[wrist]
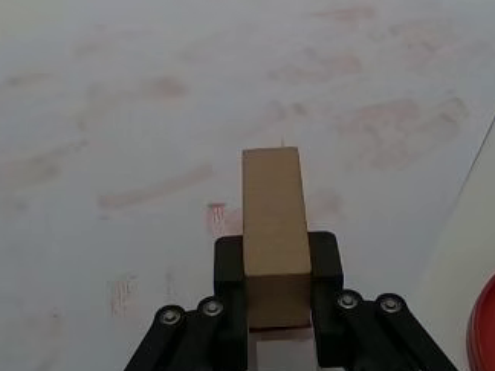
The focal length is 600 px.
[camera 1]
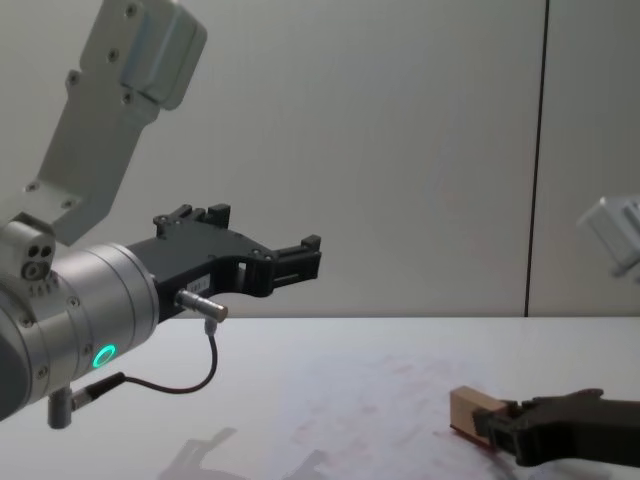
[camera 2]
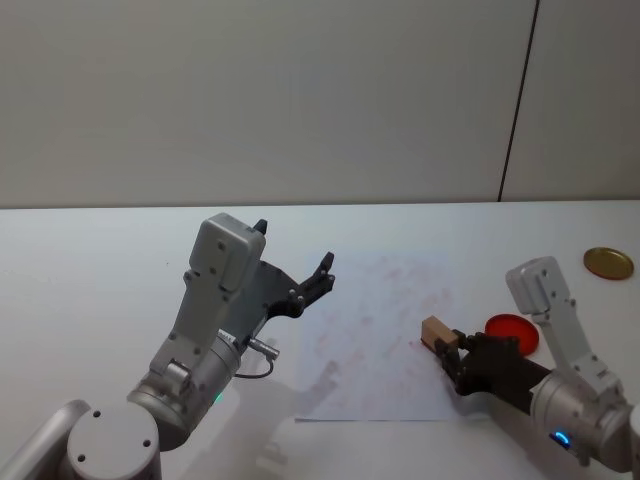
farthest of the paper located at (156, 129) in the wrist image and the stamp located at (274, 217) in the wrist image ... The paper.
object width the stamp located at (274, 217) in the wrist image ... 1.9 cm.
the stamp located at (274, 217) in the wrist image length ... 5.4 cm.
